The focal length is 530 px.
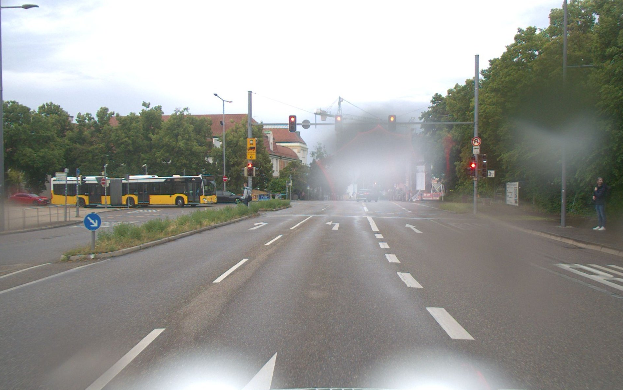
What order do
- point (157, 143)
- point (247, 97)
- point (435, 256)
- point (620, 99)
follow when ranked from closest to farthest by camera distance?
point (435, 256)
point (620, 99)
point (247, 97)
point (157, 143)

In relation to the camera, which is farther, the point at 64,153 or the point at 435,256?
the point at 64,153

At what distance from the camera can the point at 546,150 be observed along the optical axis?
97.4 feet

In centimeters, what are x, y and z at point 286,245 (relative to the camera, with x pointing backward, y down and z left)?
(-1428, 130, 67)

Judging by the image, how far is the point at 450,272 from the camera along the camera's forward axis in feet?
33.4

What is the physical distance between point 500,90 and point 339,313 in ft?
114

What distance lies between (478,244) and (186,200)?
39634 millimetres

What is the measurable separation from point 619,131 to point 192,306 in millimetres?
21637

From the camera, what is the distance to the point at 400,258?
39.0 ft

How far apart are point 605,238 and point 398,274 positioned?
9.84 metres

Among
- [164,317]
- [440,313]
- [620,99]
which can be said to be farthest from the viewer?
[620,99]

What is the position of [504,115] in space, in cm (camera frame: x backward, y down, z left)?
(-3606, -516, -1321)

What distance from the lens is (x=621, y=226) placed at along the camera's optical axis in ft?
68.6

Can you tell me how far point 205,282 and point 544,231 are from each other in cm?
1533

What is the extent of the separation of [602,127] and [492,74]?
1665cm

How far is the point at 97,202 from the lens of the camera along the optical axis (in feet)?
181

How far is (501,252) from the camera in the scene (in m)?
14.3

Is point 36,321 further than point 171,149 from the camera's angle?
No

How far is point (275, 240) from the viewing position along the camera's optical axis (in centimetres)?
1554

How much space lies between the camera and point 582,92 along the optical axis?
2527cm

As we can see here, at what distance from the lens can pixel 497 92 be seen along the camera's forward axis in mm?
36576

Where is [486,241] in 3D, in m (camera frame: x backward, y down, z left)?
(-16.87, 1.42, -5.58)
